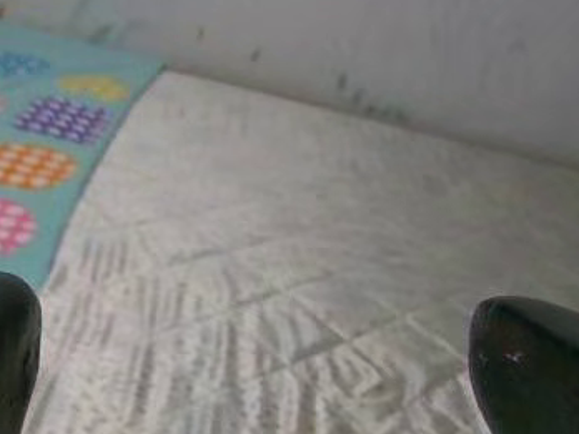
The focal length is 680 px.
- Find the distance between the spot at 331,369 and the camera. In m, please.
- 0.657 m
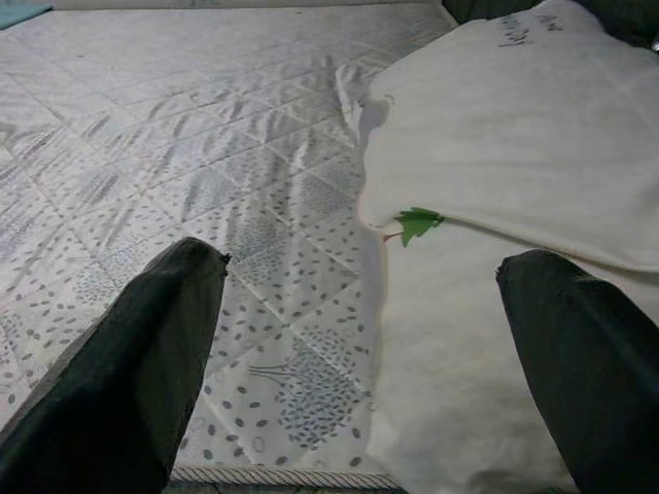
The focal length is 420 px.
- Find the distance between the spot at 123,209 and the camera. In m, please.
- 0.515 m
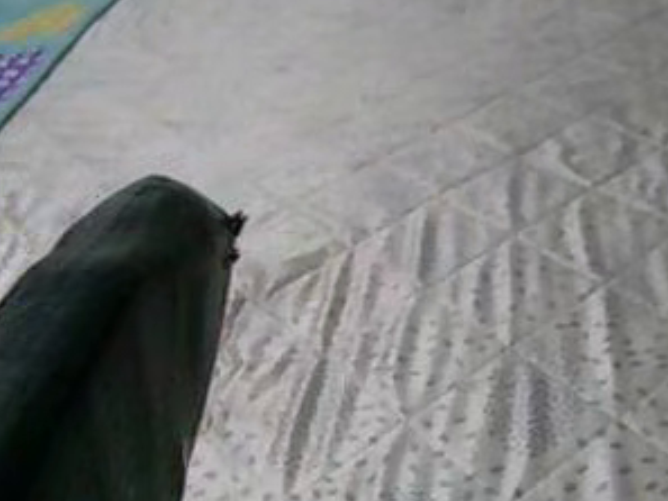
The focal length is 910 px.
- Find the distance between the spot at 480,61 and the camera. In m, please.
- 0.988 m
